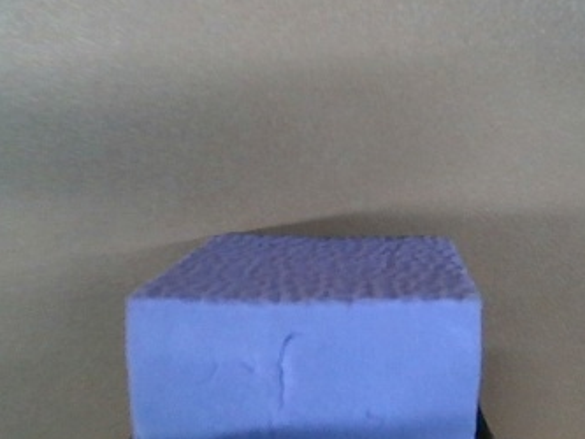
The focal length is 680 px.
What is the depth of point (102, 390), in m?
0.176
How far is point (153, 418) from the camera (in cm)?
11.1
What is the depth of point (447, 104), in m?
0.161
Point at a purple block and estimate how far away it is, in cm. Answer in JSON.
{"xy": [304, 369], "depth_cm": 11.0}
